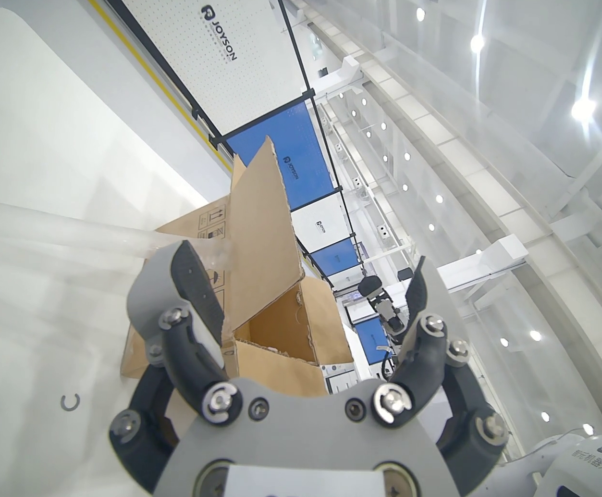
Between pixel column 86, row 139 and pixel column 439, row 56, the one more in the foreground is pixel column 86, row 139.
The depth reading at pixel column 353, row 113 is 7.4 metres.
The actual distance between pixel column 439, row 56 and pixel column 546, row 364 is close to 6.7 metres.
